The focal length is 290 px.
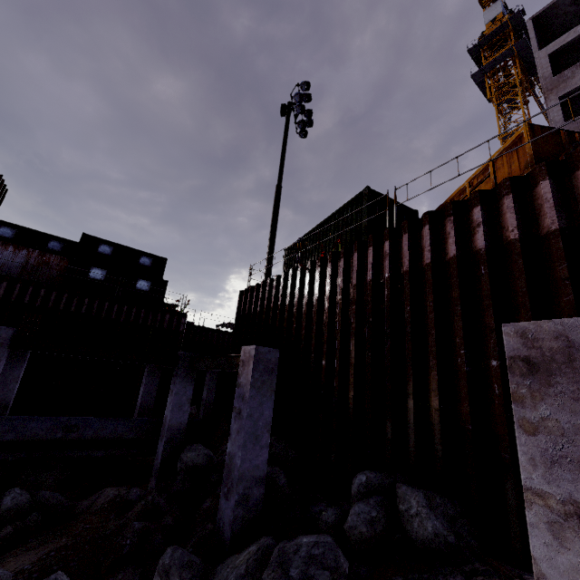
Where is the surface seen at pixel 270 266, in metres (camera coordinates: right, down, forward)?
(-0.91, -1.08, 13.50)

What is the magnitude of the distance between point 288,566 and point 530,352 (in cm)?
351

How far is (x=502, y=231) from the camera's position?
5.16 meters

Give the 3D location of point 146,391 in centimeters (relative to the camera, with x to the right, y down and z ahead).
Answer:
(-666, 468, 1344)

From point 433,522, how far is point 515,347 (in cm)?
313

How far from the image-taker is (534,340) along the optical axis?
2.36 m

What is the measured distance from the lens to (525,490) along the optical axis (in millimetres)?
2176

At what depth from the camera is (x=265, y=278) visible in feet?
43.6

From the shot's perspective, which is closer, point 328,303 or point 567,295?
point 567,295

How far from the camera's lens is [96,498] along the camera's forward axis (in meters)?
8.41

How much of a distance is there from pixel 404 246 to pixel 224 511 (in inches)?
255

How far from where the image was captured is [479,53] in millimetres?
37812

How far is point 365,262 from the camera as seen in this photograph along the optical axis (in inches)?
302

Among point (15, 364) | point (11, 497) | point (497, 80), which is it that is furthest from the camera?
point (497, 80)

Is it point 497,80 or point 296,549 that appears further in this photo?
point 497,80

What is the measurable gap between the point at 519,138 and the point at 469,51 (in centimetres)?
4579

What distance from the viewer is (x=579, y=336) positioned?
7.07 feet

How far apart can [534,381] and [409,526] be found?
3270mm

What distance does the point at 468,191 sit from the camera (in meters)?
7.59

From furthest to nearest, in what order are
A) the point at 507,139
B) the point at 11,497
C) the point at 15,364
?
the point at 507,139, the point at 15,364, the point at 11,497

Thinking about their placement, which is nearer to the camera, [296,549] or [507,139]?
[296,549]

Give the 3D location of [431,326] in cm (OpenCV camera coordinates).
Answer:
(274, 71, 561)

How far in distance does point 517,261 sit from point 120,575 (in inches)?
336
